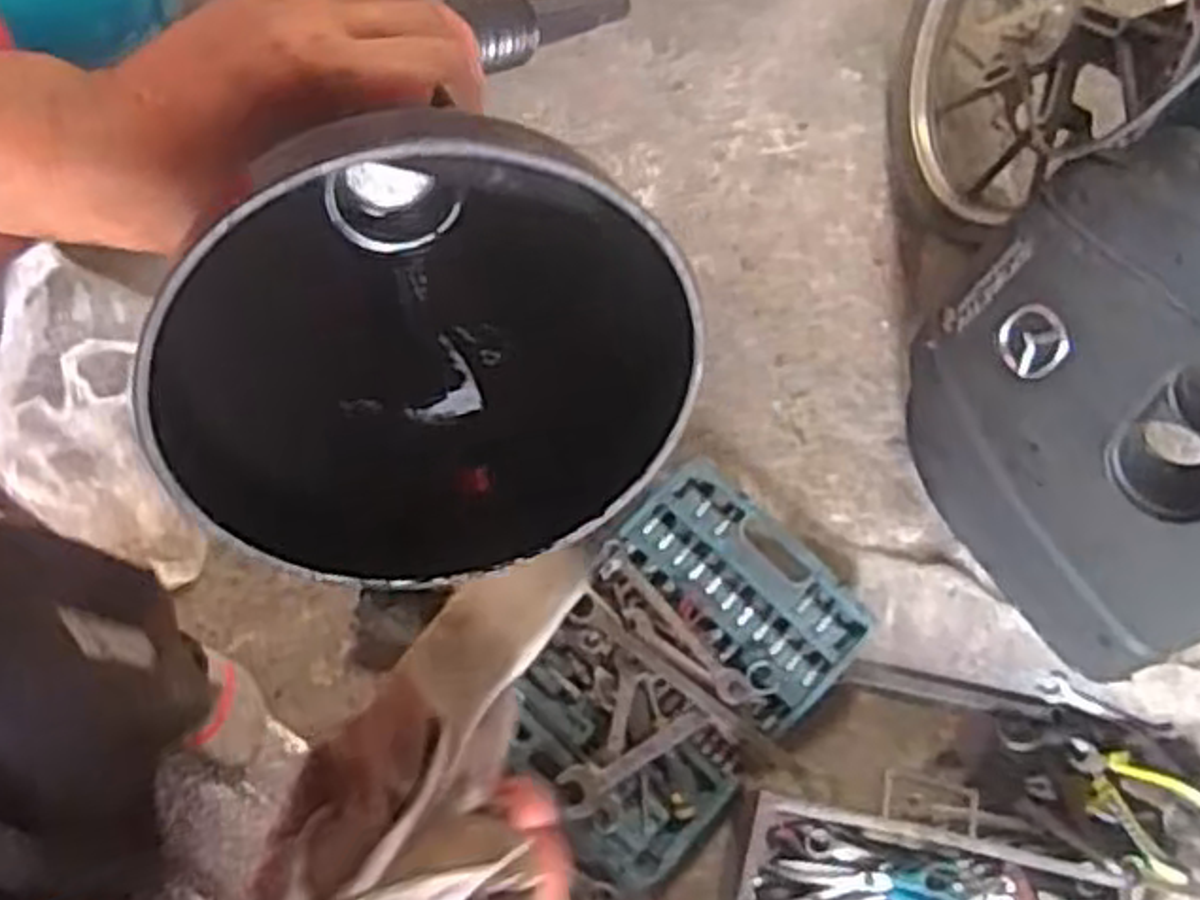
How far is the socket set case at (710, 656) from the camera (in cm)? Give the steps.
Endpoints: (831, 565), (579, 866)
Physical size ≈ 42.7 cm
Apparent size = sqrt((831 - 579)^2 + (866 - 565)^2) = 393 px
Focal length ≈ 1150 px
Distance = focal length * physical size / apparent size = 1150 * 42.7 / 393 = 124.9 cm
